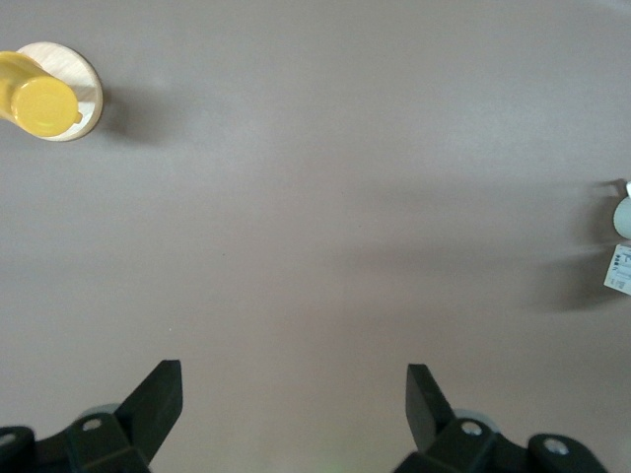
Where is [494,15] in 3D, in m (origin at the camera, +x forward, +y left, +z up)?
(0.542, -0.252, 0.323)

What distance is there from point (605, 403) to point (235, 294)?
683mm

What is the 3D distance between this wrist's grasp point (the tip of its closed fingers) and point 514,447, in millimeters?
88

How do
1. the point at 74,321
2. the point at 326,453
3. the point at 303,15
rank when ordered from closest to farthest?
the point at 303,15 → the point at 74,321 → the point at 326,453

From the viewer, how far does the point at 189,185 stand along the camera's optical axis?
0.573m

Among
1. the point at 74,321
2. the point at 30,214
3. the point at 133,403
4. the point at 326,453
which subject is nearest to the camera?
the point at 133,403

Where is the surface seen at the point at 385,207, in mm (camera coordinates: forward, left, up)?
(590, -102, 51)

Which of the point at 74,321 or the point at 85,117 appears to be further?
the point at 74,321

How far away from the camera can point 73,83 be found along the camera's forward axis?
20.87 inches

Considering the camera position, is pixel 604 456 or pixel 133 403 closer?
pixel 133 403

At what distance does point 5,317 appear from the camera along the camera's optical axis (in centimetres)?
60.4

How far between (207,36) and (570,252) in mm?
650

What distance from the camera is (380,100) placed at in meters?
0.558

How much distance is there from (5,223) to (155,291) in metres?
0.242

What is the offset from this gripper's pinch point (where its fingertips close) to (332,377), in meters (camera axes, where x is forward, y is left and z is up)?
(0.483, -0.034, -0.171)

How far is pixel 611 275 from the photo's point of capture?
624 millimetres

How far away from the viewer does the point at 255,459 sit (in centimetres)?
67.5

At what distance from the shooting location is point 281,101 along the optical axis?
55.3 cm

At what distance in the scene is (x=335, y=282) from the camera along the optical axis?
612mm

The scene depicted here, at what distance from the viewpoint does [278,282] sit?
0.609 meters

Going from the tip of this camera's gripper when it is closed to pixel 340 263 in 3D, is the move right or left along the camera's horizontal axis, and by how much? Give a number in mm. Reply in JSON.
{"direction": "right", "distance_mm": 45}

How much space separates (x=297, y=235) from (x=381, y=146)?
18.5 centimetres

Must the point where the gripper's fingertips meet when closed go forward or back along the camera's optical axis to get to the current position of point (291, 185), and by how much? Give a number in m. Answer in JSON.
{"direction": "forward", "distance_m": 0.414}

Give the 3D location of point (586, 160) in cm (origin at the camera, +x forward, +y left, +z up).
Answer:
(58.8, -41.6, 12.5)

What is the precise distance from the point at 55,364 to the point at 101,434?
658 mm

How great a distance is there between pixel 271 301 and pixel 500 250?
37.7cm

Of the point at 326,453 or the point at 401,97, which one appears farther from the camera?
the point at 326,453
